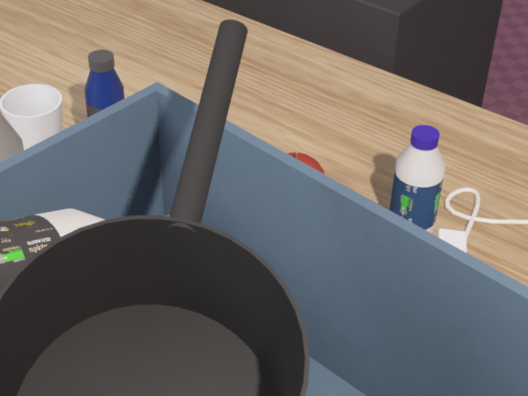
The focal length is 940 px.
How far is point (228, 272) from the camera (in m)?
0.653
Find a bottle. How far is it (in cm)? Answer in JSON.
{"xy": [419, 178], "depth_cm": 101.6}
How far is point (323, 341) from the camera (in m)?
0.902
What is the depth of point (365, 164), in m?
1.184
